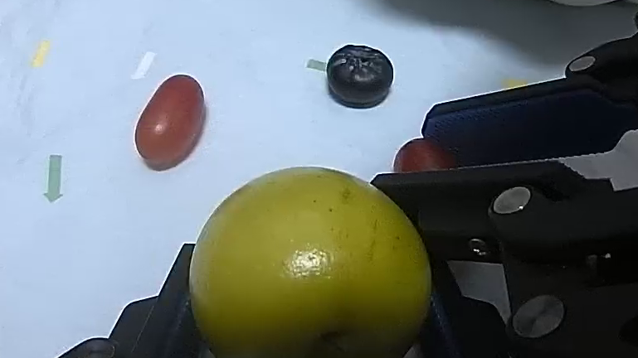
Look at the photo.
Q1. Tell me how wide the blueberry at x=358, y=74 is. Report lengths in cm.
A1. about 2.1 cm

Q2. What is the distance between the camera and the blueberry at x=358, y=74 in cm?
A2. about 15.6 cm

